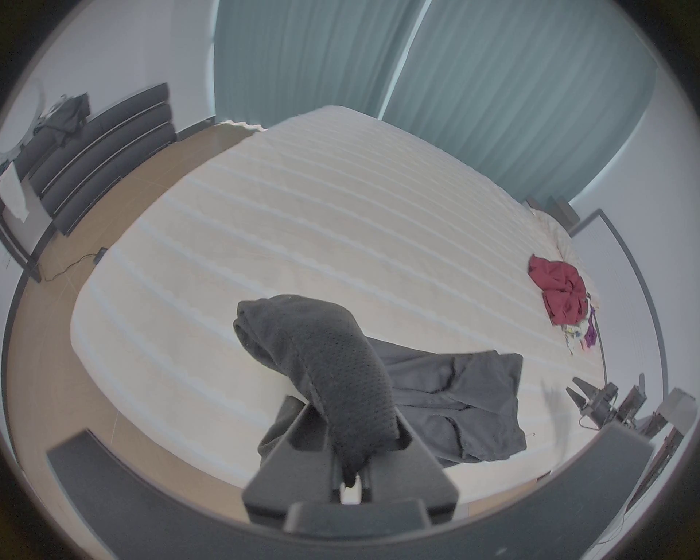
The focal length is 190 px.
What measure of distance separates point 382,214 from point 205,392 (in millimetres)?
461

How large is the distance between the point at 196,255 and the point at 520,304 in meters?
0.77

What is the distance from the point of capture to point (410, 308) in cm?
31.8

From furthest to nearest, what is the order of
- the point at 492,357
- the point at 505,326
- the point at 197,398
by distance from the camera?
1. the point at 505,326
2. the point at 492,357
3. the point at 197,398

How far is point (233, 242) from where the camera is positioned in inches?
11.35

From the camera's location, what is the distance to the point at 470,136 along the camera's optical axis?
1.00 metres

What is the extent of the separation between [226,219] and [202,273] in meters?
0.12

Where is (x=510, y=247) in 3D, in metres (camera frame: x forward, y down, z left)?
(0.564, -0.122, -0.598)

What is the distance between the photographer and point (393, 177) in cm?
54.1

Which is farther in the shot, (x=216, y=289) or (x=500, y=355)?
(x=500, y=355)

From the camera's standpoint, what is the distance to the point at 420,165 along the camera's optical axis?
0.67 m

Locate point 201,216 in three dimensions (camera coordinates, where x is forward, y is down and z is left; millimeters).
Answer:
(296, -123, 286)

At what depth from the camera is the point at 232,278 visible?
0.26 m

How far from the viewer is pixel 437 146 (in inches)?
45.33

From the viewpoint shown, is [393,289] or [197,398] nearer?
[197,398]

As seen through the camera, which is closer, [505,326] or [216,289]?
[216,289]

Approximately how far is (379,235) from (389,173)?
0.30 metres

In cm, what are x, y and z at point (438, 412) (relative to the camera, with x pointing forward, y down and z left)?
(21.4, 18.4, -12.4)

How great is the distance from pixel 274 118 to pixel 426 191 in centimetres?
163.3

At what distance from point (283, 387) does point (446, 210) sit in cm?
61.5

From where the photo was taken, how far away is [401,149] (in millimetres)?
709

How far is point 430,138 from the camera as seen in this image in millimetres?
1124

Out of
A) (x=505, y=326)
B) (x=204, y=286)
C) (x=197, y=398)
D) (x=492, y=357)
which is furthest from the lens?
(x=505, y=326)
